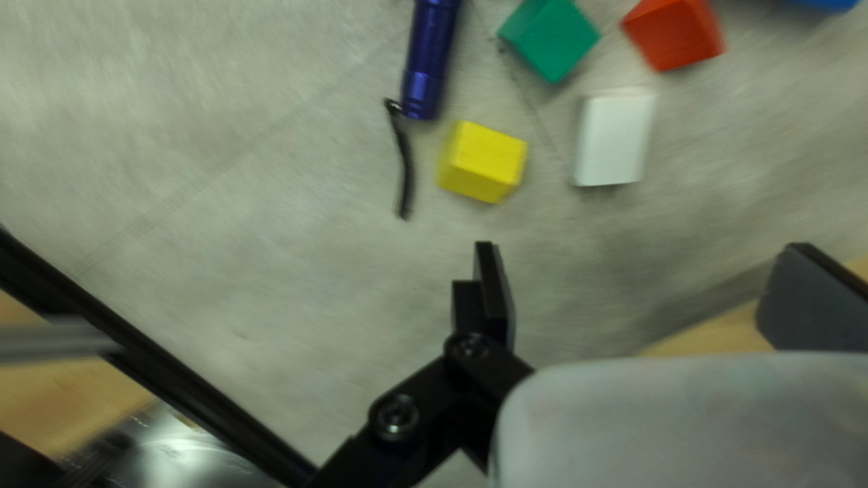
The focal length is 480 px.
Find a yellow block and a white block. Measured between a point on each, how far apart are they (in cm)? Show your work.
Yellow block: pixel (484, 163), depth ≈ 26.8 cm
White block: pixel (615, 141), depth ≈ 28.3 cm
Gap in the image plane ≈ 7.9 cm
Depth gap = 28.3 − 26.8 = 1.5 cm
Distance = √(gap in the image plane² + depth gap²) = √(7.9² + 1.5²) = 8.0 cm
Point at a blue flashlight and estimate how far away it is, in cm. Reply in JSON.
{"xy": [428, 59], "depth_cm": 25.1}
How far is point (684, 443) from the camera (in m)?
0.067
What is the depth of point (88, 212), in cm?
29.5
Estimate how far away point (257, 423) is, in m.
0.400
